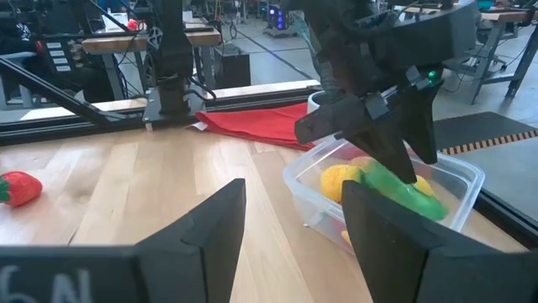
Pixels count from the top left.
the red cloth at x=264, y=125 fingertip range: 17.3 in.
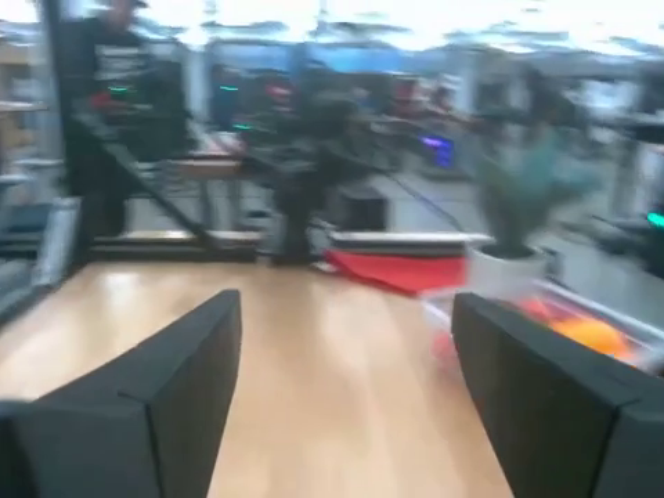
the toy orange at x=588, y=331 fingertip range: 14.0 in.
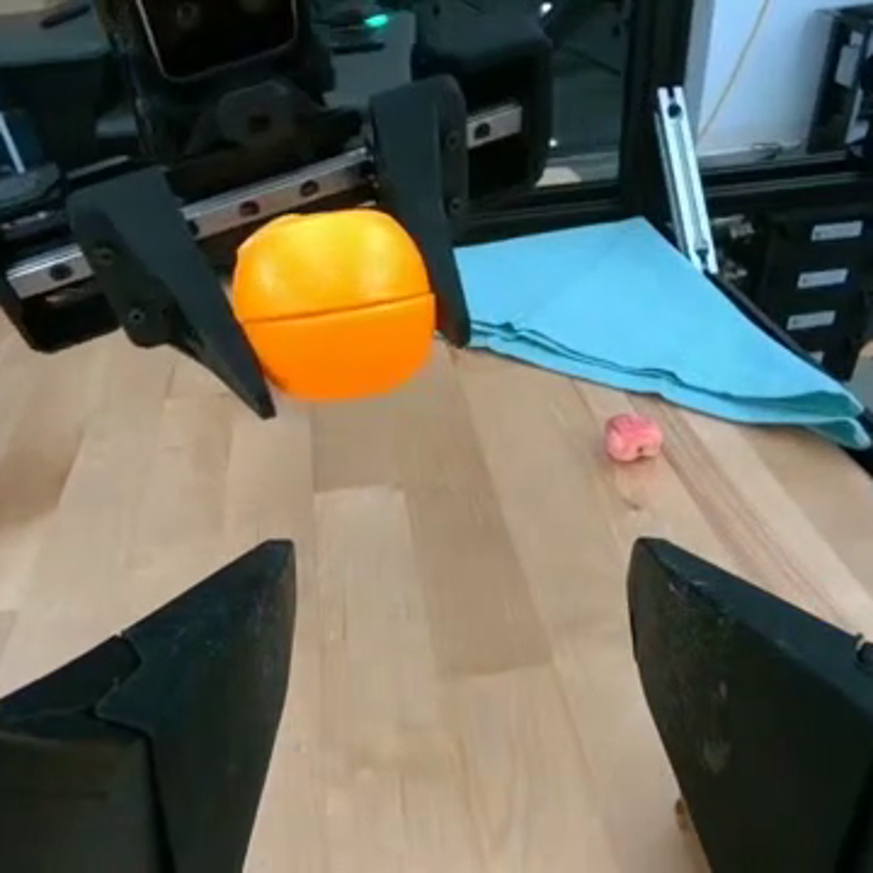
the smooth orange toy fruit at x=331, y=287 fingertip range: 4.0 in.
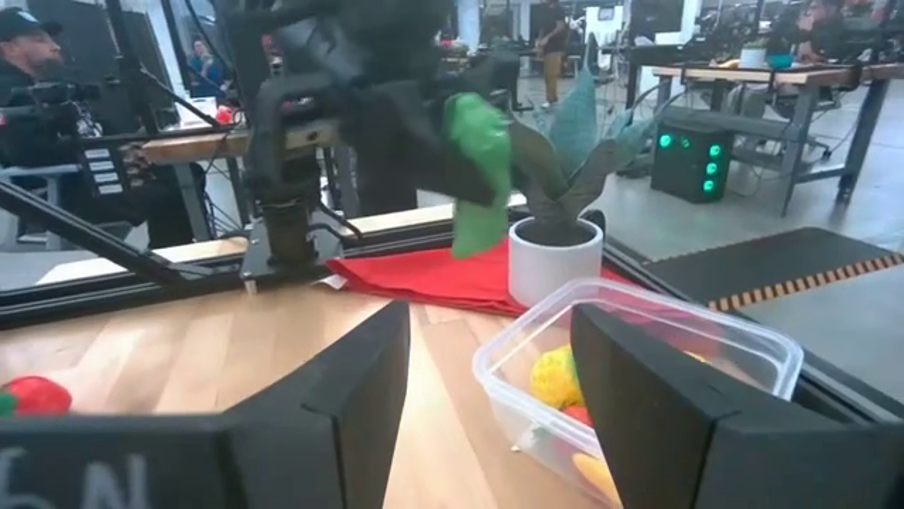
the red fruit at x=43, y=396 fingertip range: 16.8 in.
